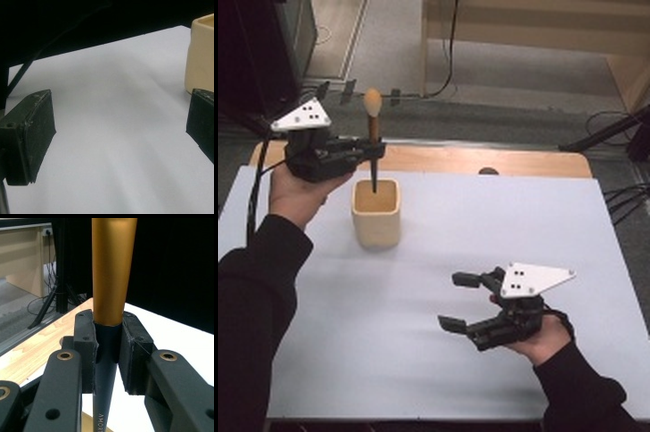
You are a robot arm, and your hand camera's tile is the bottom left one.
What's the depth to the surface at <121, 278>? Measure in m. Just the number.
0.079

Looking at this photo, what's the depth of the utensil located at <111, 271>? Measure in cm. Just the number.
7.6

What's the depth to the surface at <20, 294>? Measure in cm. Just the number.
197.0

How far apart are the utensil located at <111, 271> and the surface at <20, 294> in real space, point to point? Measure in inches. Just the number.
83.7

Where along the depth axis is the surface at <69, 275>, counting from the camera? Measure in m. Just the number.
1.532

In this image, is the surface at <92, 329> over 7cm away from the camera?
Yes.

